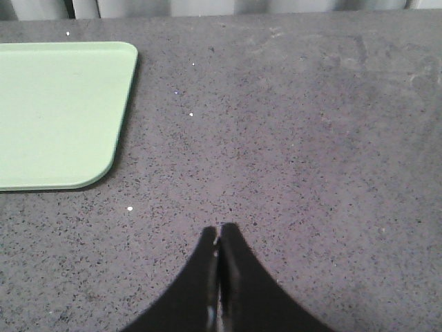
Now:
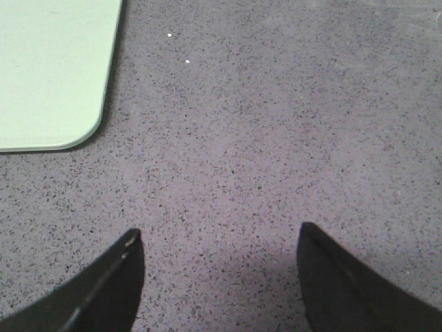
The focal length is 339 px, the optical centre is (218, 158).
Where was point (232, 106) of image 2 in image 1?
[230, 152]
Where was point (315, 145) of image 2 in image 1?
[306, 186]
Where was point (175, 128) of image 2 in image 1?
[179, 170]
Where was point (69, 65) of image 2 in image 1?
[86, 117]
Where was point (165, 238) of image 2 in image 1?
[167, 270]
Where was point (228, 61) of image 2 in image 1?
[227, 115]
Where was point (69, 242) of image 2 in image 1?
[77, 273]
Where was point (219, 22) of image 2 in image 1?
[220, 82]
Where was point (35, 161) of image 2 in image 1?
[50, 199]
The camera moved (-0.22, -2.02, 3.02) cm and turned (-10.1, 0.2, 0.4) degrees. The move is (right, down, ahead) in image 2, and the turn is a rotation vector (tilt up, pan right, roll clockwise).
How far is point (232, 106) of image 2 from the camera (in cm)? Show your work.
Match in image 1: (230, 152)
Lens distortion: small
Corrected for the turn = (230, 152) rotated by (10.1, -0.2, -0.4) degrees = (229, 91)
Parallax in y = 91 − 106 = -15 px
Pixels from centre = 91 − 158 = -67 px
Depth = (focal length × move down − pixels from centre × move ahead) ÷ parallax = (339 × (-2.02) − (-67) × 3.02) ÷ (-15) = (-684.78 − (-202.34)) ÷ (-15) = -482.44 ÷ (-15) = 32.2 cm
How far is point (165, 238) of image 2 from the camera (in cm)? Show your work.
Match in image 1: (167, 270)
Lens distortion: small
Corrected for the turn = (167, 270) rotated by (10.1, -0.2, -0.4) degrees = (168, 207)
Parallax in y = 207 − 238 = -31 px
Pixels from centre = 207 − 158 = 49 px
Depth = (focal length × move down − pixels from centre × move ahead) ÷ parallax = (339 × (-2.02) − 49 × 3.02) ÷ (-31) = (-684.78 − 147.98) ÷ (-31) = -832.76 ÷ (-31) = 26.9 cm
